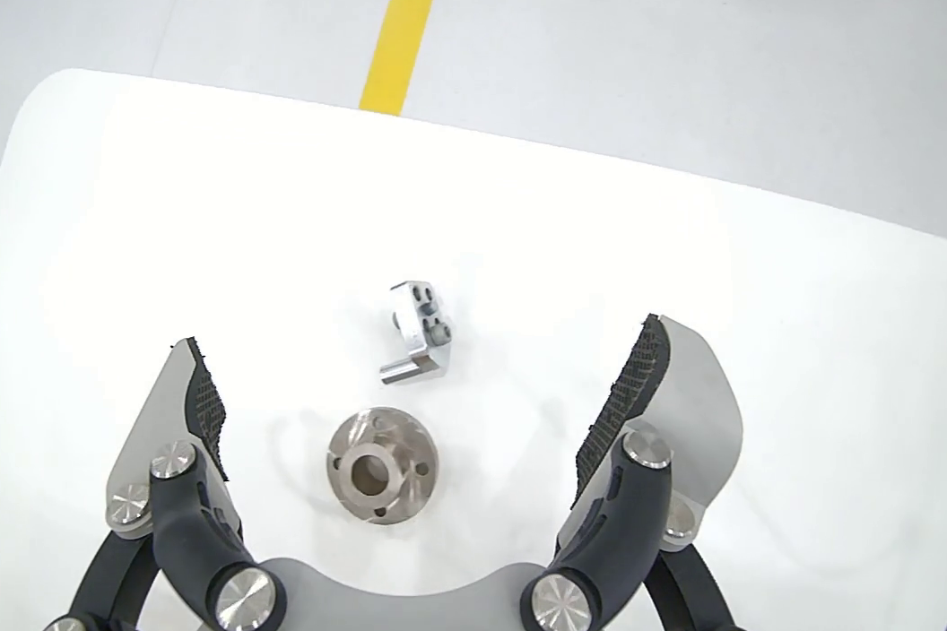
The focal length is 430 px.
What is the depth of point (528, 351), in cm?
19.9
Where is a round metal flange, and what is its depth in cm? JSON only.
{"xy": [379, 456], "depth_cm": 19.1}
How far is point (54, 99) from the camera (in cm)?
29.0
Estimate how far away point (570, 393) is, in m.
0.193
